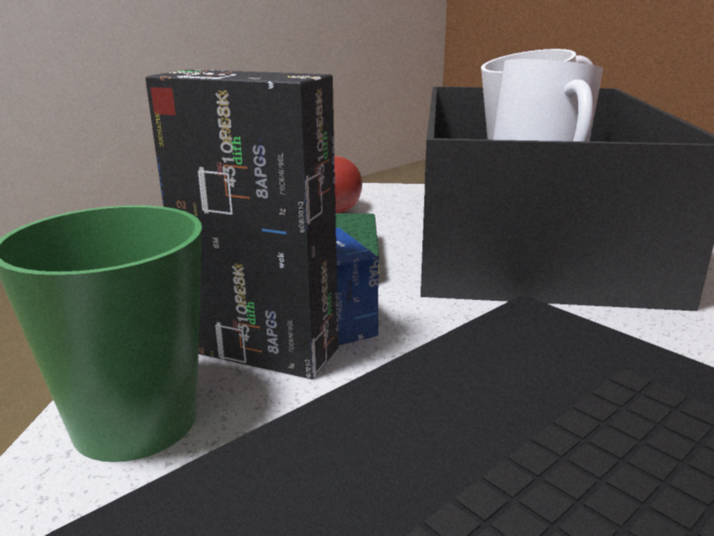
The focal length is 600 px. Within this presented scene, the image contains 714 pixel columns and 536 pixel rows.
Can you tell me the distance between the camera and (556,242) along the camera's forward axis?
1.411 feet

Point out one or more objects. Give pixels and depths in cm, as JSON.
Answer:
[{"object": "cup", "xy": [112, 322], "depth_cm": 25.6}, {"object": "box", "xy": [255, 209], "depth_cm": 32.8}]

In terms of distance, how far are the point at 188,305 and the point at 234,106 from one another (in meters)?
0.10

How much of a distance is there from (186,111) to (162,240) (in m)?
0.07

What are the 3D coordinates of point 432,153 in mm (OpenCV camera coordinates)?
(52, -79, 416)

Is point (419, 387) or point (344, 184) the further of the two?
point (344, 184)

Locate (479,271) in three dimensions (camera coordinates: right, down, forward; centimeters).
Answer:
(9.1, 0.2, 44.6)

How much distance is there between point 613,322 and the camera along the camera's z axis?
1.383 feet

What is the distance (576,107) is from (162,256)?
353mm

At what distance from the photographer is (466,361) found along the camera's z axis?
35.5 cm

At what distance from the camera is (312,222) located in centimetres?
32.7

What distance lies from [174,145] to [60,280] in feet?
0.38

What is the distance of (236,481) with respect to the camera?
10.49 inches

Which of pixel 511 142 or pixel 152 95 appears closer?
pixel 152 95

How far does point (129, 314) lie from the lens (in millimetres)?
258

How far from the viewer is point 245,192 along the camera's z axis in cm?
32.6

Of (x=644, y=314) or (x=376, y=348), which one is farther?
(x=644, y=314)

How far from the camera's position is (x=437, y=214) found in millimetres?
433
